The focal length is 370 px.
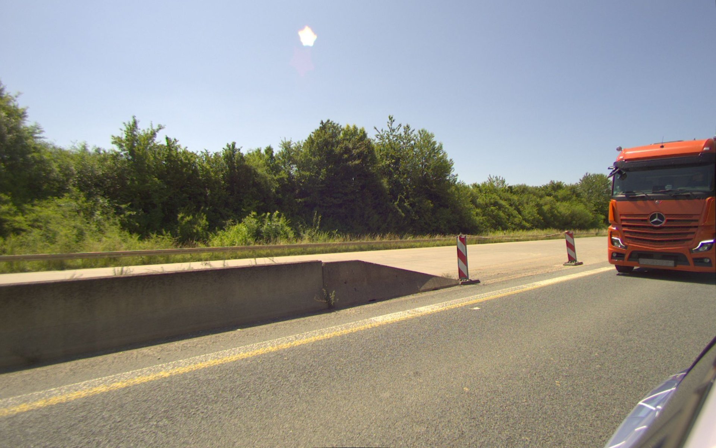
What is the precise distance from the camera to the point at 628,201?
10.7 metres

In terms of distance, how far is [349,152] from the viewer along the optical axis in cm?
3831

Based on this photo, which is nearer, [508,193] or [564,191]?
[508,193]

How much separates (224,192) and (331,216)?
33.3 ft

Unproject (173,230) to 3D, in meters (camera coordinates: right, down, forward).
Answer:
(-12.54, 0.69, 25.80)

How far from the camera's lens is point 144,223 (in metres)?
25.5

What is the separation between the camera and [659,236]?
33.1 feet

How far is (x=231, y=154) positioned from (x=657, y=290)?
31355mm

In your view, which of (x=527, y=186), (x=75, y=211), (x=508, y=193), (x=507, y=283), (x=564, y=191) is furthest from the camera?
(x=564, y=191)

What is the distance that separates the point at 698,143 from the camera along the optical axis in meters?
9.72

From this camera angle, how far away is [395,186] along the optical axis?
142 feet

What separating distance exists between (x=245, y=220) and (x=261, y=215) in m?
1.50

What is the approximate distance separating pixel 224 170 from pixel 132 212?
29.6 feet

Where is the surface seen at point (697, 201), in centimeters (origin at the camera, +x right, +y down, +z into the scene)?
(886, -46, 951)

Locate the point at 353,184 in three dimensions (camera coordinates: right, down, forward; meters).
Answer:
(0.05, -3.48, 37.99)

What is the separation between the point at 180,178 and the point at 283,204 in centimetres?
957

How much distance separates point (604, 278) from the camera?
1003 cm

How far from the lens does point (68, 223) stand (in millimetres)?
20313

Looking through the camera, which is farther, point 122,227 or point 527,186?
point 527,186

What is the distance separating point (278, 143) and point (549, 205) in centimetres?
4692

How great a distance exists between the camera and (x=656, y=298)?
23.5ft

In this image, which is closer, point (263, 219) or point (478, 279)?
point (478, 279)

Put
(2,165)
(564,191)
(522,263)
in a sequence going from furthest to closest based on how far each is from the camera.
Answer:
(564,191), (2,165), (522,263)
